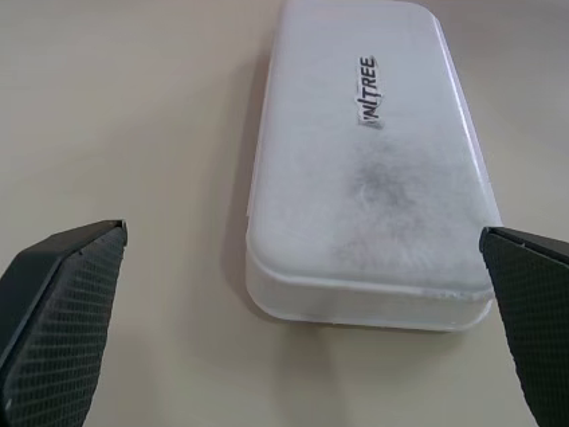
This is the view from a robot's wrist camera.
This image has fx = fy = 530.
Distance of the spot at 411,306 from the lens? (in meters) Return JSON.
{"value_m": 0.135}
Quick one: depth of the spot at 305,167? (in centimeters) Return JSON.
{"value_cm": 15.2}
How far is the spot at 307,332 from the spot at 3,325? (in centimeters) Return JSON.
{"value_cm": 9.8}
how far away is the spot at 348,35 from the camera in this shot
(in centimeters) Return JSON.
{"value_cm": 20.3}
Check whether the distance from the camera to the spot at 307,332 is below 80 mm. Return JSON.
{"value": false}
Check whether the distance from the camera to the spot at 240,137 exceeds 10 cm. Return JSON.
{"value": true}
